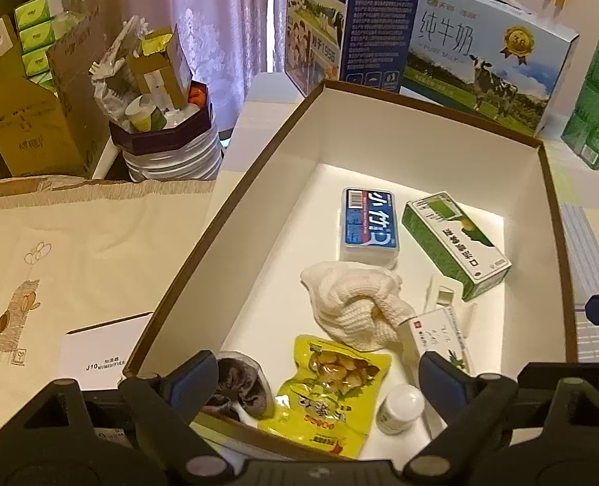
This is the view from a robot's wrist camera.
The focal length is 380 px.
Q1. How far off is the surface at (x=208, y=229) from whoever took this picture, in meters? Reply in plain English.
A1. Close to 0.244 m.

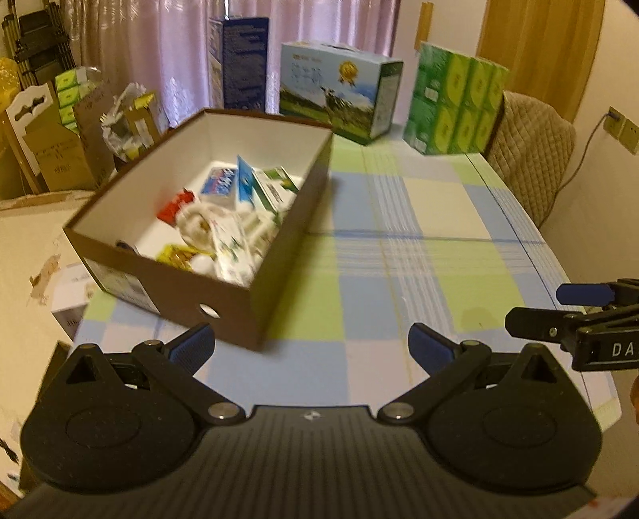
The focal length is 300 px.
Q2. How far off is the surface at (x=189, y=255) from whoever took this picture, in meters? Reply in plain English.
A2. Close to 0.372 m.

